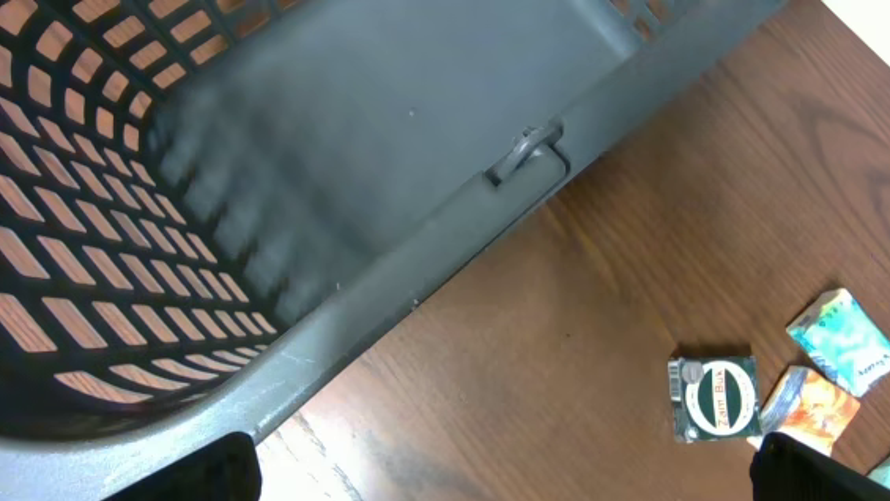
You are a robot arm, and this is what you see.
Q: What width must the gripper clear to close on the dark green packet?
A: approx. 65 millimetres
